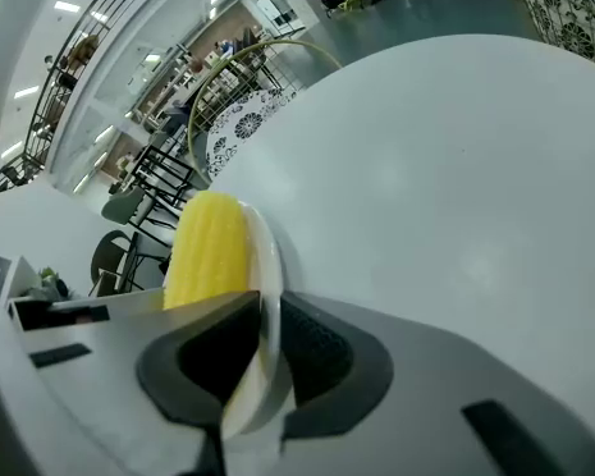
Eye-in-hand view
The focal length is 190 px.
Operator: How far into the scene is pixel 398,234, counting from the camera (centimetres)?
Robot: around 10.7 cm
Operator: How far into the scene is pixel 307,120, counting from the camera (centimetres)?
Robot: around 18.6 cm
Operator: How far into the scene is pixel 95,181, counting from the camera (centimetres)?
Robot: around 318.4 cm
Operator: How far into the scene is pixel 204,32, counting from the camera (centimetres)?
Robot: around 277.8 cm
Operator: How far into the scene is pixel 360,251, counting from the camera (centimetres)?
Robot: around 11.6 cm
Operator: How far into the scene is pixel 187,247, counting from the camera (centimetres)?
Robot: around 11.9 cm
